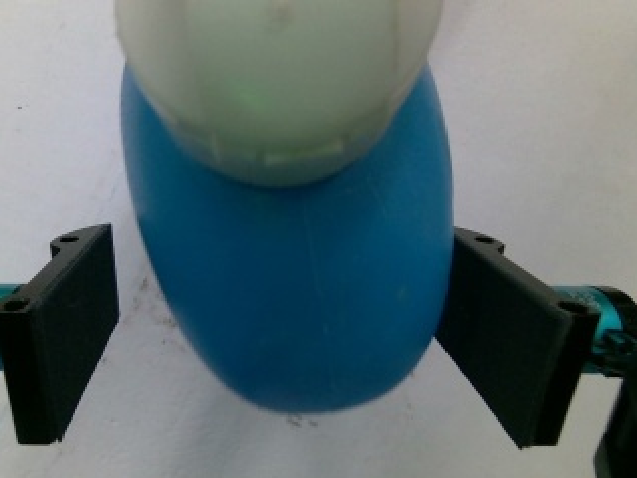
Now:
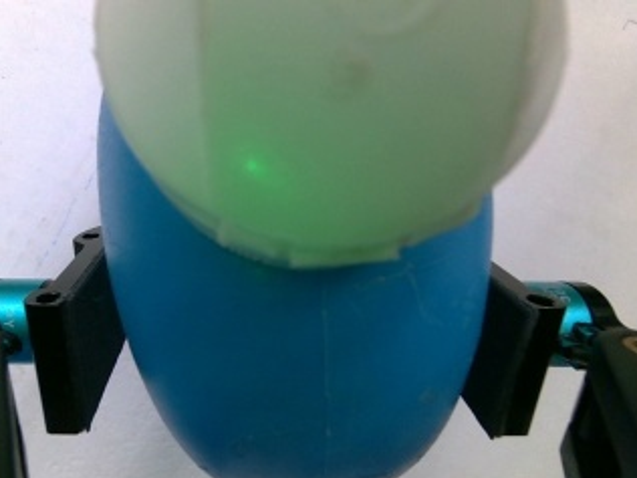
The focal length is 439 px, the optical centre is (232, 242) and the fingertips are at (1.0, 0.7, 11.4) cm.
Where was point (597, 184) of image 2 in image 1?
[601, 146]
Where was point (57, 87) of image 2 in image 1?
[77, 109]
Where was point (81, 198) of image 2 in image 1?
[106, 208]
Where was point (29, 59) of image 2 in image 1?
[50, 87]
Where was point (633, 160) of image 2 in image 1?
[636, 118]
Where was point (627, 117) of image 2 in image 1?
[627, 77]
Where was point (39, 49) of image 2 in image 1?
[59, 77]
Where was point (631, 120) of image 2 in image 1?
[631, 79]
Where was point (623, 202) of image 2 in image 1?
[626, 163]
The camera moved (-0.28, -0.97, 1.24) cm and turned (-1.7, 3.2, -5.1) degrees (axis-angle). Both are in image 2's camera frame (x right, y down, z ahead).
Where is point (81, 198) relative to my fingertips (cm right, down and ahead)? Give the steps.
Same point in image 1: (106, 208)
Lens distortion: small
With the camera's turn undone = (106, 208) rotated by (1.7, -3.2, 5.1) degrees = (83, 182)
Disparity in y = 182 − 198 = -16 px
Pixels from centre = 182 − 242 = -60 px
Depth = (focal length × move down − pixels from centre × move ahead) / disparity = (439 × (-0.97) − (-60) × 1.24) / (-16) = (-425.83 − (-74.4)) / (-16) = -351.43 / (-16) = 22.0 cm
Right of the camera = (x − centre x) × depth / focal length = (81 − 232) × 22.0 / 439 = -7.6 cm
Down from the camera = (y − centre y) × depth / focal length = (198 − 242) × 22.0 / 439 = -2.2 cm
Offset = (right, down, depth) − fingertips = (-7.6, -2.2, 22.0) − (1.0, 0.7, 11.4) = (-8.6, -2.9, 10.6) cm
Between the fingers? no
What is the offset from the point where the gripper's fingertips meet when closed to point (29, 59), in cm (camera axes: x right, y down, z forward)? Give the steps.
Same point in image 1: (50, 87)
Lens distortion: small
With the camera's turn undone = (50, 87) rotated by (1.7, -3.2, 5.1) degrees = (34, 51)
Disparity in y = 51 − 59 = -8 px, too small to triangulate
Depth ≈ 23.9 cm
Right of the camera = (x − centre x) × depth / focal length = (29 − 232) × 23.9 / 439 = -11.1 cm
Down from the camera = (y − centre y) × depth / focal length = (59 − 242) × 23.9 / 439 = -10.0 cm
Offset = (right, down, depth) − fingertips = (-11.1, -10.0, 23.9) − (1.0, 0.7, 11.4) = (-12.1, -10.7, 12.5) cm
Between the fingers? no
